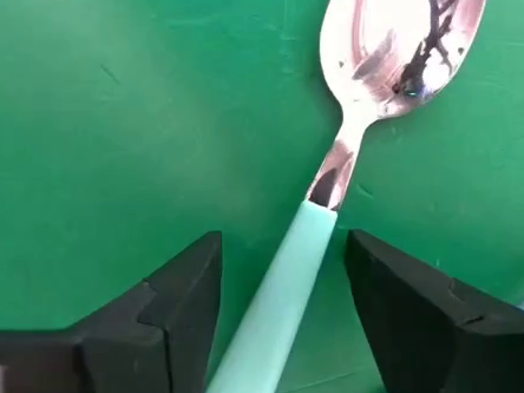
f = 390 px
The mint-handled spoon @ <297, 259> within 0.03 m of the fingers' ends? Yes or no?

Yes.

